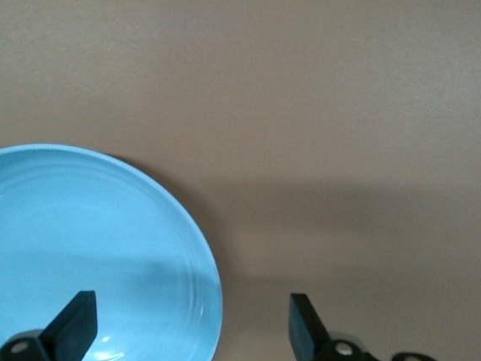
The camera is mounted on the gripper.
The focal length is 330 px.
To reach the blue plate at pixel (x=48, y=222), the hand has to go left.
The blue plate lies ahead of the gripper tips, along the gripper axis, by 5.2 centimetres.
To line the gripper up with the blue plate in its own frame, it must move 2.8 centimetres up.
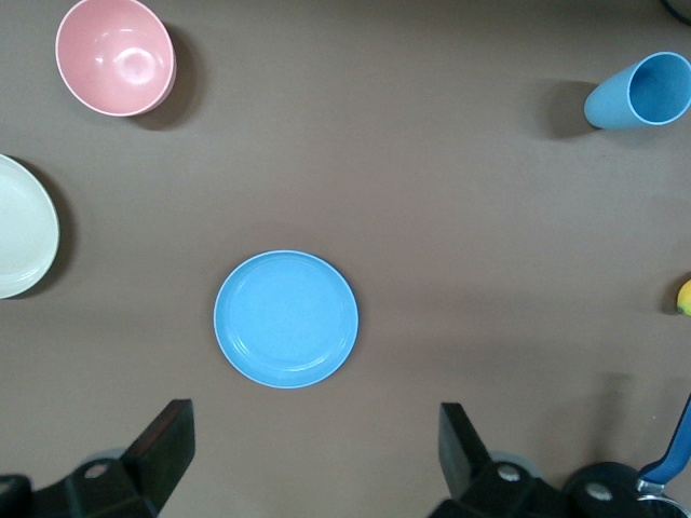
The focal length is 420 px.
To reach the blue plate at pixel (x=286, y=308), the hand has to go left.
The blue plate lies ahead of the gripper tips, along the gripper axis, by 42.8 centimetres.
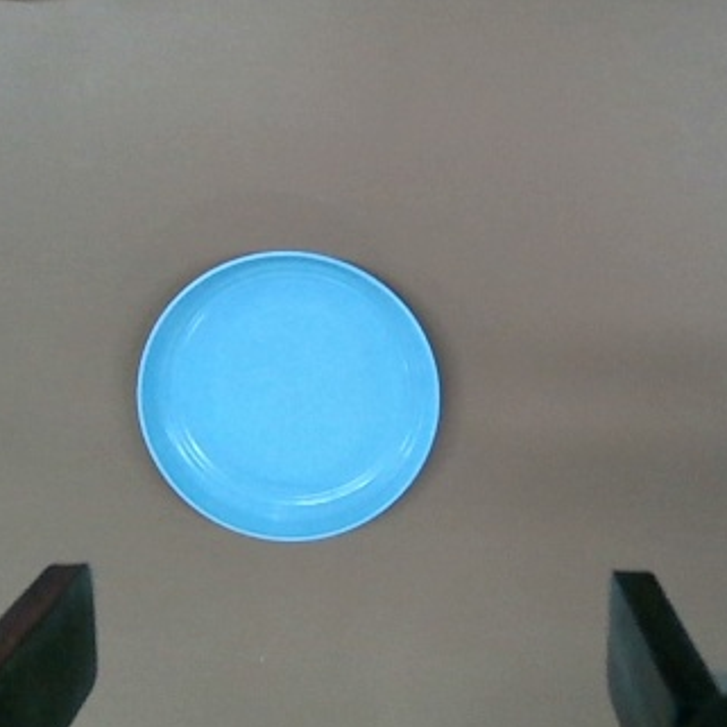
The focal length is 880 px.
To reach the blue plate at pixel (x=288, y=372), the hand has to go left.
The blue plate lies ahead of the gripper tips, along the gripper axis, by 42.9 centimetres.
